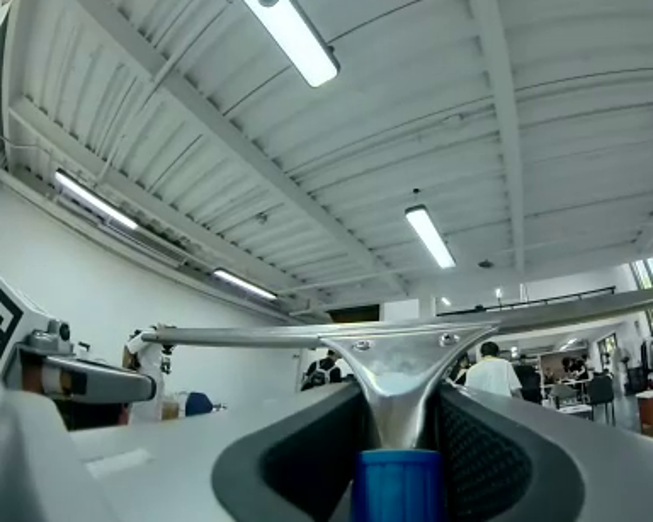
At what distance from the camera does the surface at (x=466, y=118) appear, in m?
1.509 m
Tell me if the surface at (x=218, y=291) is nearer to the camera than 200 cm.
No
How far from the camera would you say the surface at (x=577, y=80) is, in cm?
93.9 cm
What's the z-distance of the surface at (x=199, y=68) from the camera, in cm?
158.9 cm
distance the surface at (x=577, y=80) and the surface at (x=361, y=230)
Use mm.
2554 mm
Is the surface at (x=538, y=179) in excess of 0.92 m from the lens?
Yes
